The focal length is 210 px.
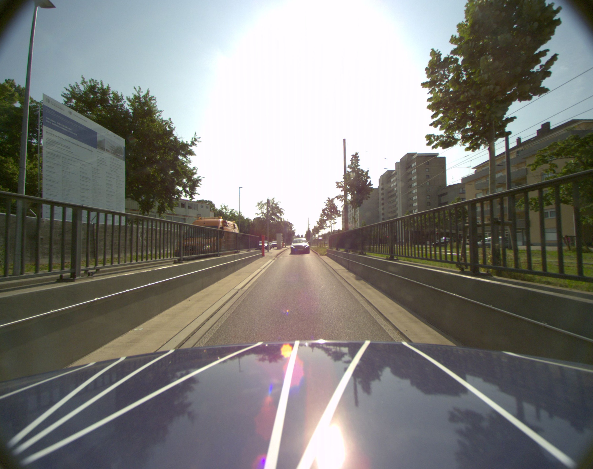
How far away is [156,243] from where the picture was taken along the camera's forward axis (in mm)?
4393

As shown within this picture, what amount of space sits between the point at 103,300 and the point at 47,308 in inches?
26.0

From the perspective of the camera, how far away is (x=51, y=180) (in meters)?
11.3

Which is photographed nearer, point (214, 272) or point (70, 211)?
point (214, 272)

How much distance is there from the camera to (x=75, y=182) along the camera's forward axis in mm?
12484

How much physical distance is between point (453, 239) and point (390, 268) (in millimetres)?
1744

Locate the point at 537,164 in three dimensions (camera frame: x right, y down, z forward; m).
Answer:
(31.35, -9.45, 27.18)

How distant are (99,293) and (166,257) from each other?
1892 millimetres

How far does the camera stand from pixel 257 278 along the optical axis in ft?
28.7

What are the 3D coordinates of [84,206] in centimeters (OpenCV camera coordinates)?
(-1328, -186, 1298)

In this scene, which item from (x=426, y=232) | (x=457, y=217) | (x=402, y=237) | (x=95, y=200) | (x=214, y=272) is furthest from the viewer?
(x=95, y=200)

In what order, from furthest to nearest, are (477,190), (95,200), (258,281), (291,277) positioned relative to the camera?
(477,190) → (95,200) → (291,277) → (258,281)

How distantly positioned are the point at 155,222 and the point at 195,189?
10787 mm

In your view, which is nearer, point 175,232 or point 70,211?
point 175,232

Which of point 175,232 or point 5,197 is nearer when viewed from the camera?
point 175,232

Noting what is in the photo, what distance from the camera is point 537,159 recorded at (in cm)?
2653

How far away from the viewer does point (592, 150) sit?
846 inches

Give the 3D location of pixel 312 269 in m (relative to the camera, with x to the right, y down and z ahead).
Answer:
(0.71, 1.59, 10.10)

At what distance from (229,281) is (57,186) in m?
12.2

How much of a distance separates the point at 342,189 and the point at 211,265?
10.3 meters

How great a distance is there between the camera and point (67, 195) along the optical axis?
12015 mm

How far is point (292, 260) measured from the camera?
1442cm

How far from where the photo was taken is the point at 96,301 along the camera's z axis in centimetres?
285
